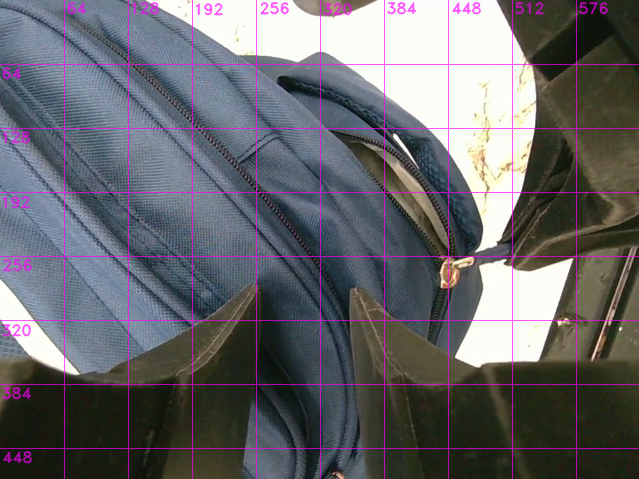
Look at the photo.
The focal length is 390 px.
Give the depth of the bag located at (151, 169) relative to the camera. 142mm or so.
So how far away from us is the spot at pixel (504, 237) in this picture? Looks like 159mm.
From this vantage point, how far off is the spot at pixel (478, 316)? About 263mm from the camera.
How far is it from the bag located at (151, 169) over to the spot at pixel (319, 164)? The distance is about 65mm.
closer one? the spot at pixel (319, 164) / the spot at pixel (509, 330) I'd say the spot at pixel (319, 164).
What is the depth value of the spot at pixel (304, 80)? I'd say 207mm.
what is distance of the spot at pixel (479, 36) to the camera Roughly 259mm from the viewpoint.
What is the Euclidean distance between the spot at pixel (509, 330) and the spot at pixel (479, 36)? Looks like 197mm.
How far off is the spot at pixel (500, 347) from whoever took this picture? I'd estimate 260mm.
